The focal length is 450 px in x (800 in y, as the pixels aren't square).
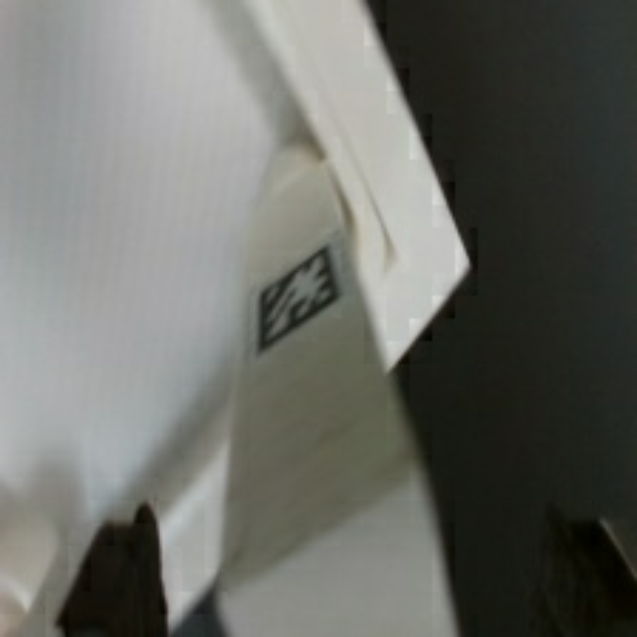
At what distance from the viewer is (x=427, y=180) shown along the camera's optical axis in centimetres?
16.3

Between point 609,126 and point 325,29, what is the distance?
0.131 m

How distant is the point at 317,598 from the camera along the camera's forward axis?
7.0 centimetres

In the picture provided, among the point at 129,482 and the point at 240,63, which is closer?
the point at 240,63

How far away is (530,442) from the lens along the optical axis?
0.230m

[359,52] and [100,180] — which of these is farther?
[100,180]

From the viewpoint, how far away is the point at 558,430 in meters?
0.230

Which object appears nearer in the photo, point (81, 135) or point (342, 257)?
point (342, 257)

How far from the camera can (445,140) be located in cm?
18.9

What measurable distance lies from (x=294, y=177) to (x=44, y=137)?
9.9cm

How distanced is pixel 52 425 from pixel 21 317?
0.031m

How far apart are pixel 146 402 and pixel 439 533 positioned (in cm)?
15.2

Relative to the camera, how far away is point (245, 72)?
6.88 inches

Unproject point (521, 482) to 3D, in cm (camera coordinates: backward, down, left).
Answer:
(-23.5, 5.0, -10.4)

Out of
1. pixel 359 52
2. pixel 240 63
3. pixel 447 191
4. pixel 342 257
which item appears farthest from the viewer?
pixel 447 191

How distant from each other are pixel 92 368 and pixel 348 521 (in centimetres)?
16.9

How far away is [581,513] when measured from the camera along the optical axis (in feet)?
0.800

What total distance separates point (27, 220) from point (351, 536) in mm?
173

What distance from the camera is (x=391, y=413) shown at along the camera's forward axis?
0.073 meters

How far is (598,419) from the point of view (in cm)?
23.0

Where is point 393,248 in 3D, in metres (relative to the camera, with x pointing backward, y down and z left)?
(-0.169, -0.014, -0.027)

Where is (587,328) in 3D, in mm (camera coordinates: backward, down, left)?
(-217, 4, -127)

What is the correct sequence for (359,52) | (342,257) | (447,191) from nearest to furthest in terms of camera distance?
(342,257)
(359,52)
(447,191)
